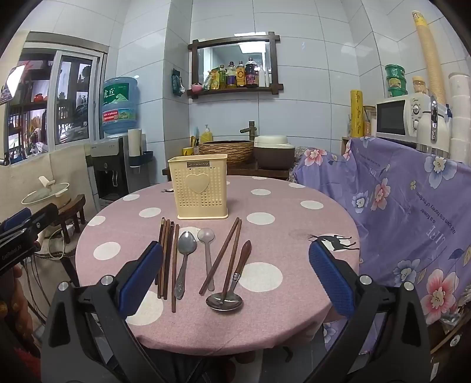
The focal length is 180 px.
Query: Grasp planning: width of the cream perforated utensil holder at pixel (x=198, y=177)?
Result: About 0.130 meters.
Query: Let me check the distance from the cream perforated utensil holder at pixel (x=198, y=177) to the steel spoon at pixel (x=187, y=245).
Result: 0.163 meters
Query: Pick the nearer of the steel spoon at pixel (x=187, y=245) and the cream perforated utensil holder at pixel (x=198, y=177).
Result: Closer: the steel spoon
